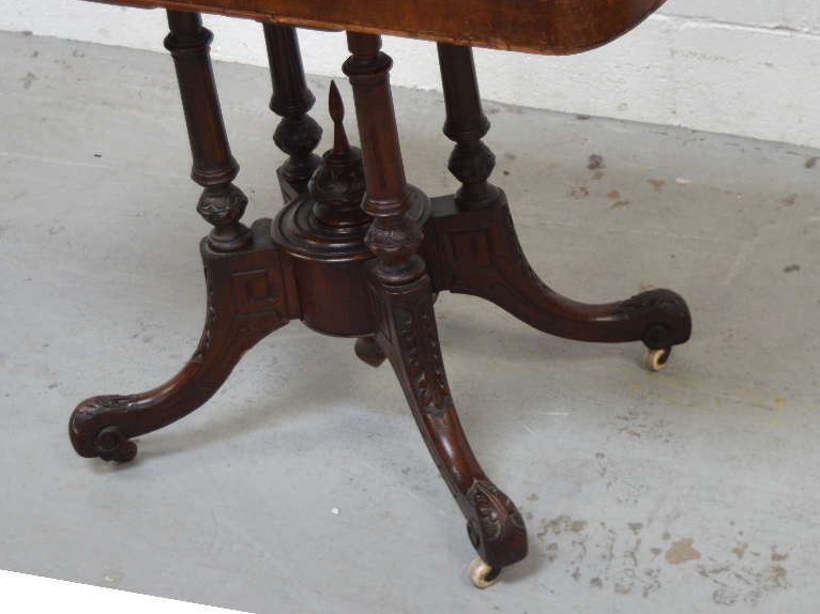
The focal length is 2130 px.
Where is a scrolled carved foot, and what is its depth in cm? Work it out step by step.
Pixel: (495, 525)
Endpoints: (479, 479), (506, 563)
Span in the image = √((506 − 479)² + (563 − 479)²) = 88 px
Actual span ≈ 9.6 cm
Distance from the camera = focal length × actual span / span in the image = 2130 × 9.6 / 88 = 232.4 cm
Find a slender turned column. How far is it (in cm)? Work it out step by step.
Pixel: (383, 165)
Endpoints: (362, 34), (403, 282)
Span in the image = √((403 − 362)² + (282 − 34)²) = 251 px
Actual span ≈ 26.8 cm
Distance from the camera = focal length × actual span / span in the image = 2130 × 26.8 / 251 = 227.4 cm
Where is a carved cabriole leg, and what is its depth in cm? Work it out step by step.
Pixel: (418, 311)
Endpoints: (349, 33), (490, 564)
Span in the image = √((490 − 349)² + (564 − 33)²) = 549 px
Actual span ≈ 60.2 cm
Distance from the camera = focal length × actual span / span in the image = 2130 × 60.2 / 549 = 233.6 cm
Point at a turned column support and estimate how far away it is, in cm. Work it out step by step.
Pixel: (207, 132)
Endpoints: (181, 12), (232, 249)
Span in the image = √((232 − 181)² + (249 − 12)²) = 242 px
Actual span ≈ 27.2 cm
Distance from the camera = focal length × actual span / span in the image = 2130 × 27.2 / 242 = 239.4 cm
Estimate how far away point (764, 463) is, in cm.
247.8
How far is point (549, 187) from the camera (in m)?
3.071
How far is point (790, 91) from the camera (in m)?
3.104
